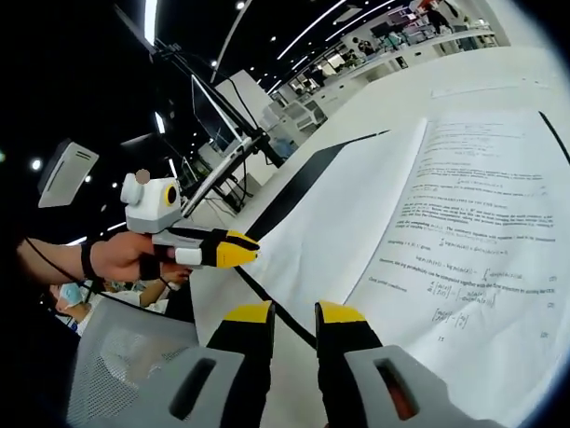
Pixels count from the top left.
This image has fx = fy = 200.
Between the spot at <355, 199> and the spot at <318, 96>, the one that lies farther from the camera is the spot at <318, 96>.
The spot at <410, 203> is at a depth of 14.3cm.
Relative to the camera, the spot at <258, 289> sits at a depth of 22.4cm.
The z-distance from the camera to the spot at <328, 161> is 36.1cm.
In this image, the depth of the spot at <385, 165> is roughly 21.2cm.
